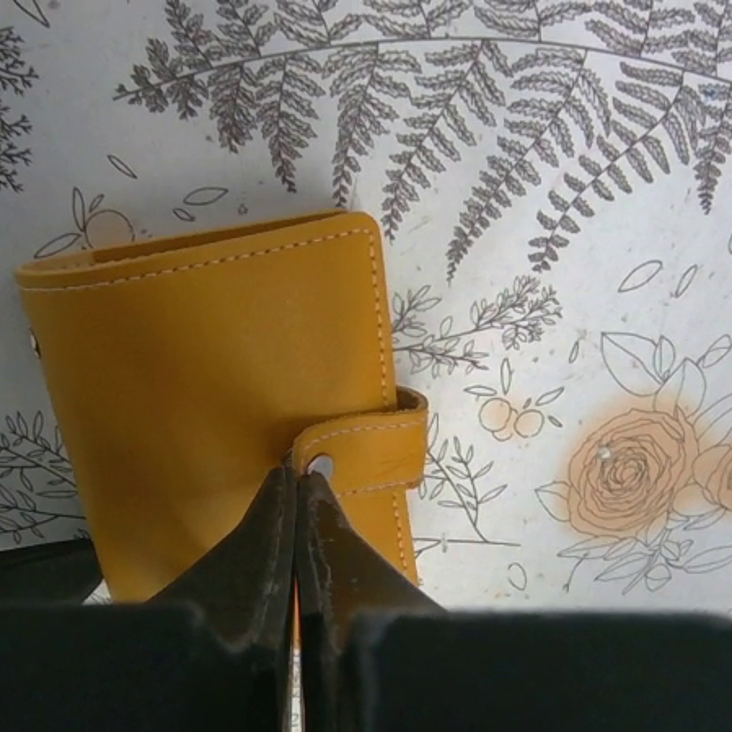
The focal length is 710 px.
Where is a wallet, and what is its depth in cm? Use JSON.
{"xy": [211, 333], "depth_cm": 14.7}
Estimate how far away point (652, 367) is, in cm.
18.7
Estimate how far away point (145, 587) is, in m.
0.17
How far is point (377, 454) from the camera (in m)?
0.16
